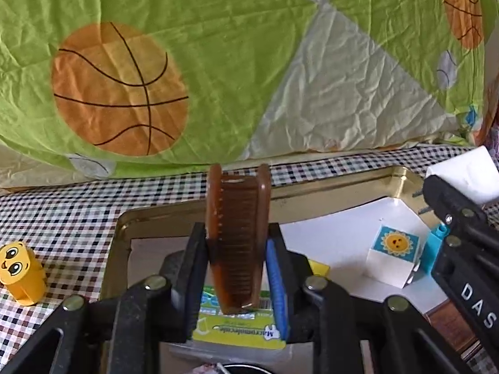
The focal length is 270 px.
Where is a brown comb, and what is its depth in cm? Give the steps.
Pixel: (237, 201)
Edge pixels: (207, 237), (266, 240)
Apparent size = sqrt((266 - 207)^2 + (240 - 237)^2) = 59 px
Actual size ≈ 2.4 cm
Depth = focal length * actual size / apparent size = 270 * 2.4 / 59 = 11.0 cm
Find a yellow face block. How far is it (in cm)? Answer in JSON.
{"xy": [21, 273], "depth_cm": 16.6}
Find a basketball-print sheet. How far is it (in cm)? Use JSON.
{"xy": [86, 18], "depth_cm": 22.5}
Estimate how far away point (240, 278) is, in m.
0.112
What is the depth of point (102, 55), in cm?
24.9
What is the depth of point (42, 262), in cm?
22.0
